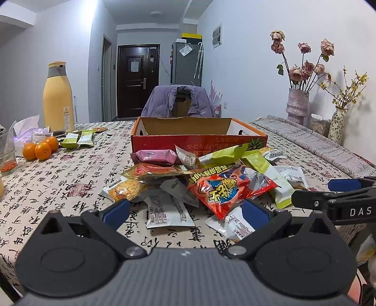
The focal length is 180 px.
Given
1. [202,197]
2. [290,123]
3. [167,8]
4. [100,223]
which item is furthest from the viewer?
[167,8]

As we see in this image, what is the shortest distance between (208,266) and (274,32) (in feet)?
3.245

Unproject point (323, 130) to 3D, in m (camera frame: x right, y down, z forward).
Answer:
(0.668, -0.127, 0.658)

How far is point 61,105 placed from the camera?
53.8cm

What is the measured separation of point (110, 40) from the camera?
319.5 centimetres

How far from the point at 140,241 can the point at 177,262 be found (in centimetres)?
16.1

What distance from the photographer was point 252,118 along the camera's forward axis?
1532 millimetres

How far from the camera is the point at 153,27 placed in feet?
11.943

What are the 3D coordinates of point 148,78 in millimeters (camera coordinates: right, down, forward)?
(-1051, -2167, 4451)

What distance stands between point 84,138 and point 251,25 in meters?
1.730

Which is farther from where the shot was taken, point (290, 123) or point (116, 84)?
point (116, 84)

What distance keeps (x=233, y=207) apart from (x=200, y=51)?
10.929ft

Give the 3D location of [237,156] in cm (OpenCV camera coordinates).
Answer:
(8.6, 0.0, 28.7)

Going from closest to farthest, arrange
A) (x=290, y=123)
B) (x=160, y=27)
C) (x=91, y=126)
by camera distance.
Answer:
(x=91, y=126) → (x=290, y=123) → (x=160, y=27)

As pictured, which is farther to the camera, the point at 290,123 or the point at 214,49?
the point at 214,49

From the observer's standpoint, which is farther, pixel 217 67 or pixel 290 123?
pixel 217 67

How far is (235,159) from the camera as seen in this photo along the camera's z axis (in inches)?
11.25

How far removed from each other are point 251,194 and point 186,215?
0.111 meters

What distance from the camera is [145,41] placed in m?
3.969

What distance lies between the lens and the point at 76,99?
235.2 centimetres

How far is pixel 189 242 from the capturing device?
19.4 cm

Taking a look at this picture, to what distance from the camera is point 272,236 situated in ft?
0.219

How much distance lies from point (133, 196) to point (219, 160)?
5.88 inches
